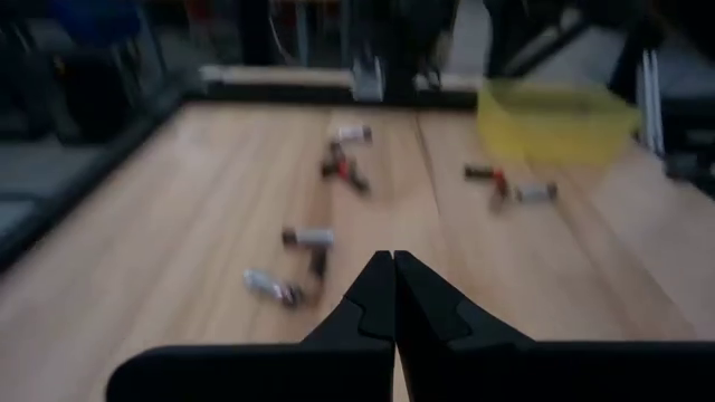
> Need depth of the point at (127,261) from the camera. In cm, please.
32
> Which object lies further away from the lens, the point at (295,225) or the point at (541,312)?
point at (295,225)
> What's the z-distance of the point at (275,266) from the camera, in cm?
33
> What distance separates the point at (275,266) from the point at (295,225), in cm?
6
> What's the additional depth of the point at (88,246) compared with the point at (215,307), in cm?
5
